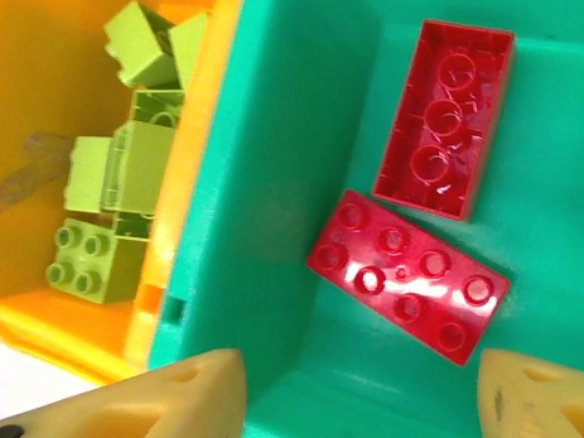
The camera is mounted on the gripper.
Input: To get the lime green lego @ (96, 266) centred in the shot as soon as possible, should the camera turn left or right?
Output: left
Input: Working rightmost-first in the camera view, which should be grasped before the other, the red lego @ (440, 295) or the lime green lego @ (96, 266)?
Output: the red lego
